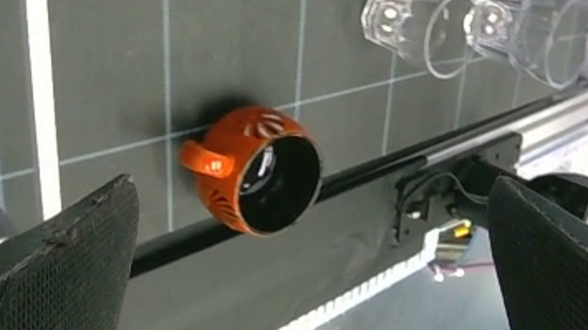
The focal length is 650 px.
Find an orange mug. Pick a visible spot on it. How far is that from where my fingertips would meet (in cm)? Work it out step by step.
Where the fingertips would meet: pixel (311, 183), depth ≈ 14.9 cm
Orange mug: pixel (279, 169), depth ≈ 45.6 cm
Forward = object depth - fingertip depth = 45.6 - 14.9 = 30.7 cm
Right of the fingertips ≈ -3.0 cm
Down from the fingertips ≈ 2.8 cm
Total distance = √(forward² + right² + down²) = √(30.7² + (-3.0)² + 2.8²) = 31.0 cm
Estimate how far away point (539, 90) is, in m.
0.746
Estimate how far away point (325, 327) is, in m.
0.593
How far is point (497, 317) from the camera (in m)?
0.844
